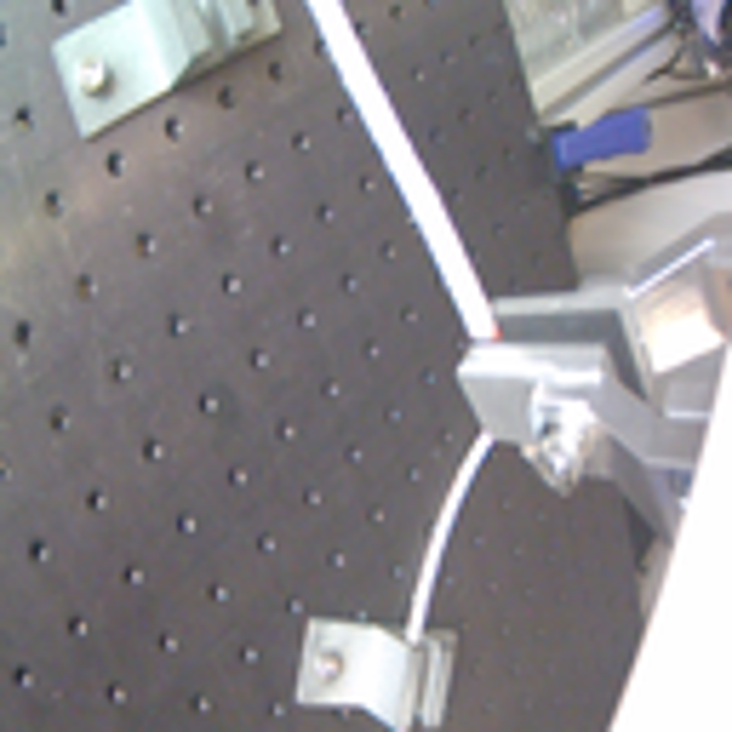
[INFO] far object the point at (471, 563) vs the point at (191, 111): The point at (471, 563).
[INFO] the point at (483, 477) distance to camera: 31 cm.
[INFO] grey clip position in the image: (374, 671)
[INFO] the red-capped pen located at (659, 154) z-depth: Not in view.
